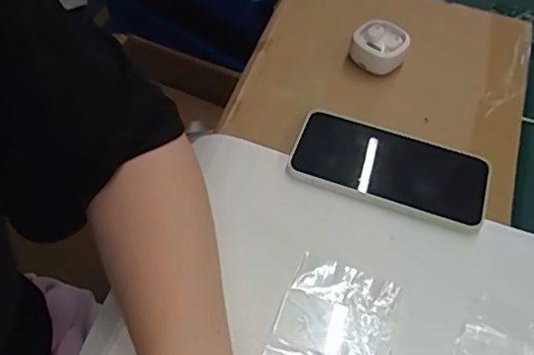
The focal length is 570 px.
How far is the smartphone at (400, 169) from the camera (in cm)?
46.5
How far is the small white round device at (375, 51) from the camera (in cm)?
53.6
